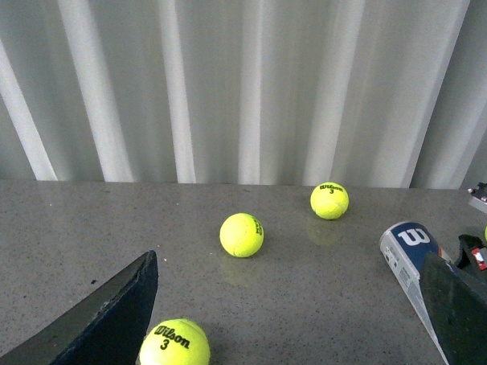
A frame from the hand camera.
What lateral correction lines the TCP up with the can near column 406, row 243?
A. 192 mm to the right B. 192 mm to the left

A

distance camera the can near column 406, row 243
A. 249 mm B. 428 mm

B

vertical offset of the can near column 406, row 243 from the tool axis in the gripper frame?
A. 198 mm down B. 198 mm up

A

